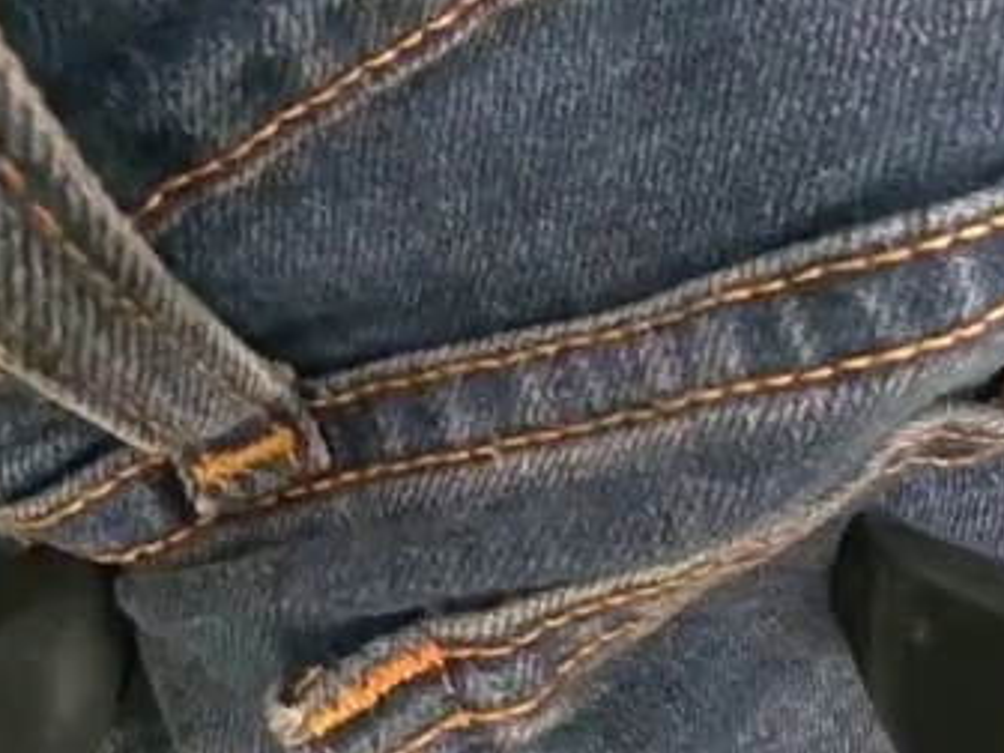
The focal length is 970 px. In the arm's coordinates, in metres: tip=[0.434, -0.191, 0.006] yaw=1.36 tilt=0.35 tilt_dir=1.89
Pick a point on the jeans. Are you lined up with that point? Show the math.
Jeans: at (369, 234)
Where the gripper would land: (472, 562)
Offset right in the picture ≈ -0.019 m
Offset up in the picture ≈ 0.037 m
Picture right, in the arm's axes = (cos(yaw), sin(yaw)) = (cos(1.36), sin(1.36)) = (0.209, 0.978)
Picture up, in the arm's axes = (-sin(yaw), cos(yaw)) = (-0.978, 0.209)
Move = offset right * picture right + offset up * picture up = -0.019 * (0.209, 0.978) + 0.037 * (-0.978, 0.209) = (-0.040, -0.011) m
Target = tip + move = (0.434, -0.191) + (-0.040, -0.011) = (0.394, -0.202) m
Length of the move = sqrt((-0.040)^2 + (-0.011)^2) = 0.041 m
Lined up (within 0.02 m)? 0.041 >= 0.02, so no
